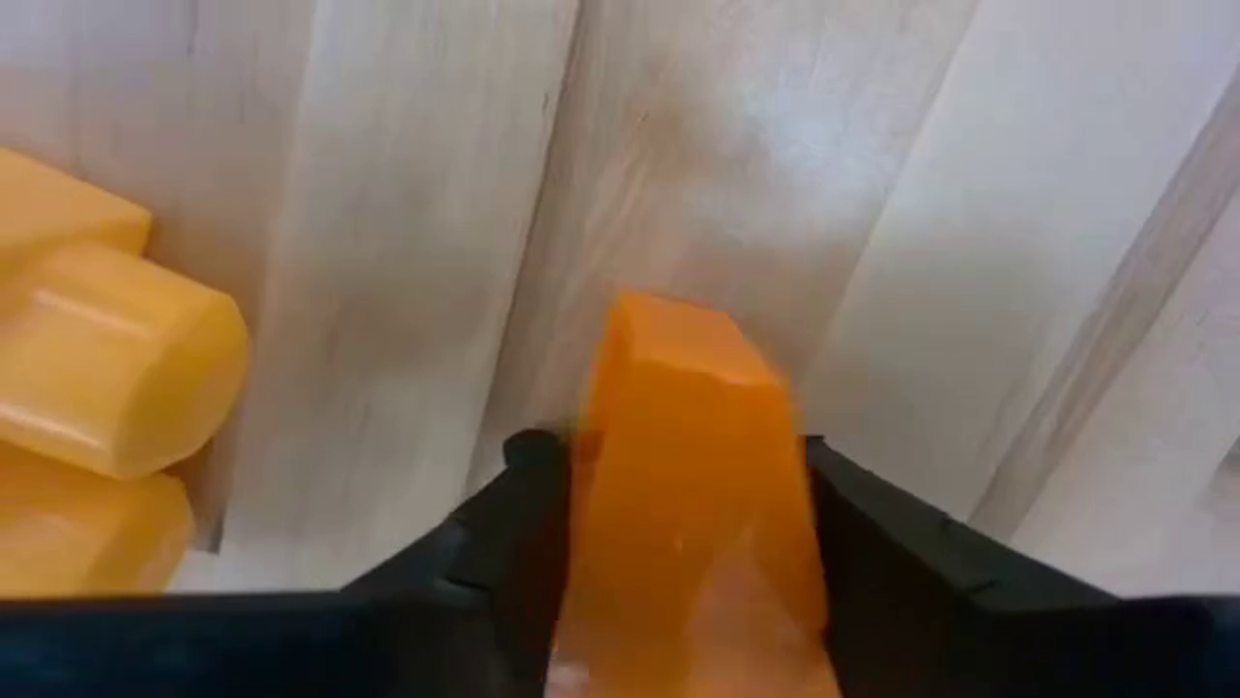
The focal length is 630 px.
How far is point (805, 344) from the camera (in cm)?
10.6
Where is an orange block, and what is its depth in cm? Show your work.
Location: (123, 340)
Opposite edges: (77, 464), (144, 263)
Apparent size = √((144 - 77)² + (464 - 263)²) = 212 px
True size ≈ 2.5 cm
Depth = focal length × true size / apparent size = 630 × 2.5 / 212 = 7.4 cm
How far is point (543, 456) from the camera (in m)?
0.10
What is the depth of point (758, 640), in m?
0.08
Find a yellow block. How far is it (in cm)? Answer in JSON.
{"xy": [97, 532], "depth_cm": 8.2}
